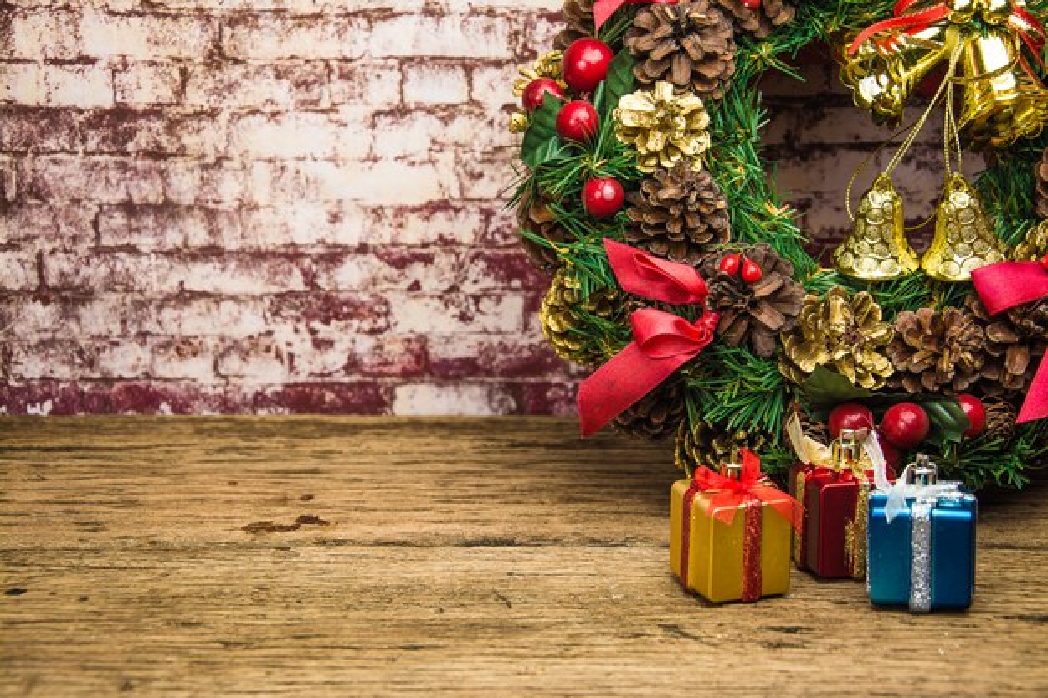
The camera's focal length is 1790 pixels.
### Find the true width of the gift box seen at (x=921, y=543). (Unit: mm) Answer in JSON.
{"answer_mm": 30}

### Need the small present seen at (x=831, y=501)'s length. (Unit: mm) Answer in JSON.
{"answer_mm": 44}

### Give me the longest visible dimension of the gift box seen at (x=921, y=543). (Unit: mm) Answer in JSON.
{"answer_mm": 44}

